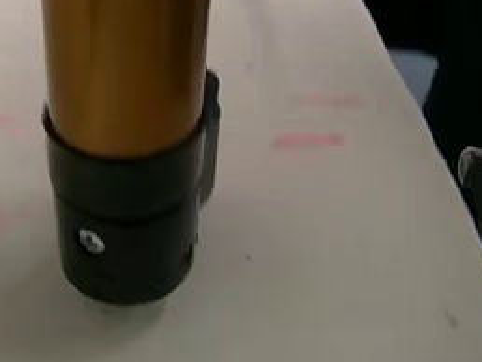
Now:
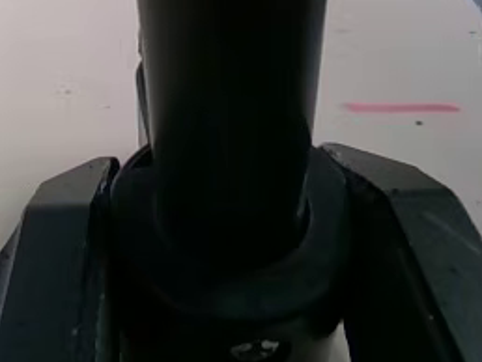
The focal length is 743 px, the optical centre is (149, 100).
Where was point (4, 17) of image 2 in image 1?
hidden
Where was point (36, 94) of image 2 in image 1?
hidden
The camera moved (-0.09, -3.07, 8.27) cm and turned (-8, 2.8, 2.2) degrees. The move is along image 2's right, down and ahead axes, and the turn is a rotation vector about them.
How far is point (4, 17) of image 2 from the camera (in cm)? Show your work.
In image 1: hidden, so can't triangulate
Estimated depth: about 14.1 cm
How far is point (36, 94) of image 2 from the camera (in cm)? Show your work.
In image 1: hidden, so can't triangulate
Estimated depth: about 12.6 cm
